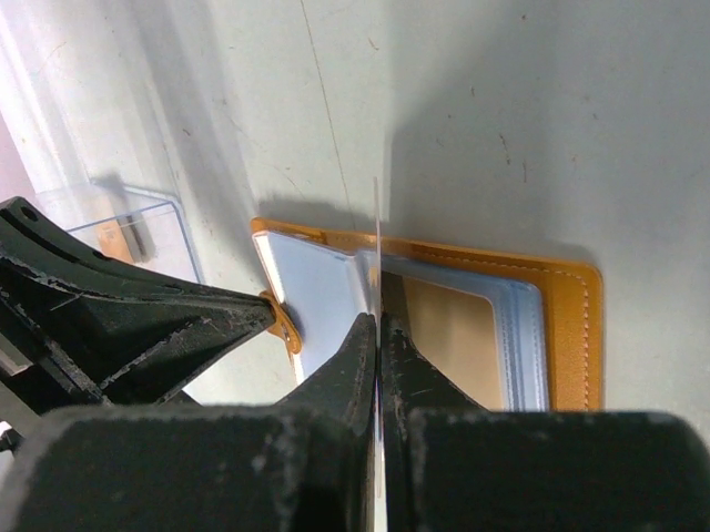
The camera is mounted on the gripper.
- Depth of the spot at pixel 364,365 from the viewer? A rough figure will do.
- 10 centimetres.
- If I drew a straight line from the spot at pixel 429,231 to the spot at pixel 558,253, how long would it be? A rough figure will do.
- 4 centimetres.
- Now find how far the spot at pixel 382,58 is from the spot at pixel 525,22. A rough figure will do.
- 5 centimetres.
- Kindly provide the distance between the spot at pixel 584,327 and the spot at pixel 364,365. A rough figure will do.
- 6 centimetres.
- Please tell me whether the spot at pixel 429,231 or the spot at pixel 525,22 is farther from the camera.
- The spot at pixel 429,231.
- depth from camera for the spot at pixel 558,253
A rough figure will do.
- 12 centimetres.
